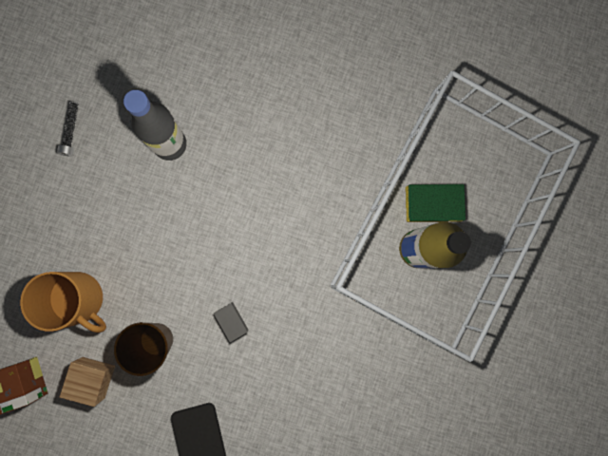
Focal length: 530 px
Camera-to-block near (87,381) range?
831 millimeters
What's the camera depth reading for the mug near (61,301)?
887 millimeters
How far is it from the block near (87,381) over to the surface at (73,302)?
137 millimeters
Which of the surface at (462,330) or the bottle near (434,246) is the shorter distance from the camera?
the bottle near (434,246)
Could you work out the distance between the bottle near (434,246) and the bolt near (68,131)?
625 millimeters
